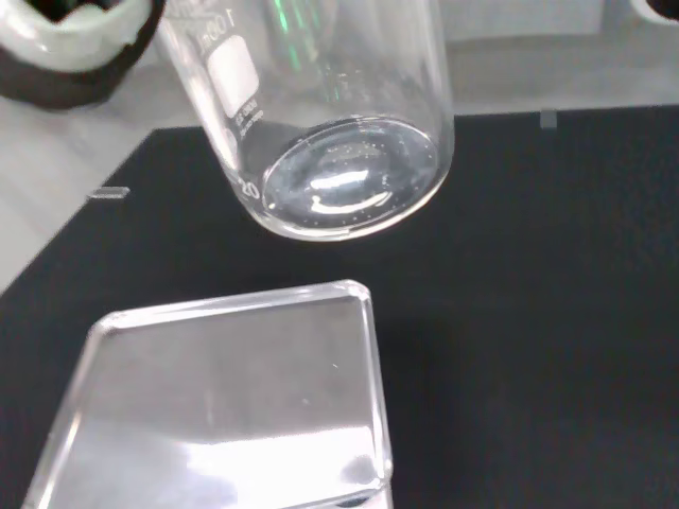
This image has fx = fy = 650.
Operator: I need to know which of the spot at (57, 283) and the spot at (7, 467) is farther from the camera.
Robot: The spot at (57, 283) is more distant.
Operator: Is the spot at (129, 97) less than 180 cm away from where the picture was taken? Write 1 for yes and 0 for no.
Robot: 1
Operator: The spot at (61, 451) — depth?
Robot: Somewhere near 36.1 cm.
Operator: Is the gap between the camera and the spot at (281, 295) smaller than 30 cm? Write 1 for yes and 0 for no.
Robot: 0
